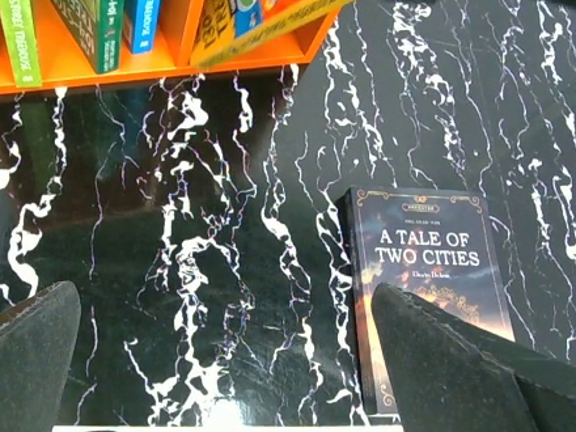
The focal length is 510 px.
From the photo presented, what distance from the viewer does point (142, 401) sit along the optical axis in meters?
0.381

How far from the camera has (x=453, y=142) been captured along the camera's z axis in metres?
0.600

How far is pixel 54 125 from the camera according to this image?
0.445m

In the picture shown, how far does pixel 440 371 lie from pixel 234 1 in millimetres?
403

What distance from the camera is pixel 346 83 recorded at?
1.911 ft

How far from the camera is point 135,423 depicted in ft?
1.226

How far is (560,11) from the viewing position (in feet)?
2.537

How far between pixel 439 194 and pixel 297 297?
18.2 centimetres

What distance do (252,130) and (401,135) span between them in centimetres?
17.2

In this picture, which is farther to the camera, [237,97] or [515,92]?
[515,92]

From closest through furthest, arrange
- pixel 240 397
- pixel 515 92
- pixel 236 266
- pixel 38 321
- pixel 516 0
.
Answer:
pixel 38 321
pixel 240 397
pixel 236 266
pixel 515 92
pixel 516 0

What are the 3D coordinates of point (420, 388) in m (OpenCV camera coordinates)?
(0.030, 0.039, 0.117)

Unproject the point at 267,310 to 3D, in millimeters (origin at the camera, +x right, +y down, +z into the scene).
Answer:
(-18, 83, 445)

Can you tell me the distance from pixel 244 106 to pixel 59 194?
0.204m

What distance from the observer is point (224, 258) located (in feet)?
1.479

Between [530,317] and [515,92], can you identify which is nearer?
[530,317]

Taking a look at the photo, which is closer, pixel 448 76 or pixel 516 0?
pixel 448 76

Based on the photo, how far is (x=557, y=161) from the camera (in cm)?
64.4

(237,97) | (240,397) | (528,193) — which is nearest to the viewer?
(240,397)

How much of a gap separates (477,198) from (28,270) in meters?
0.431

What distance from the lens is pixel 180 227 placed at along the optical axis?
0.448 m

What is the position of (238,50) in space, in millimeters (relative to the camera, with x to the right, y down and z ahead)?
(-44, -145, 449)

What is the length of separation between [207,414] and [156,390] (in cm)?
4.5
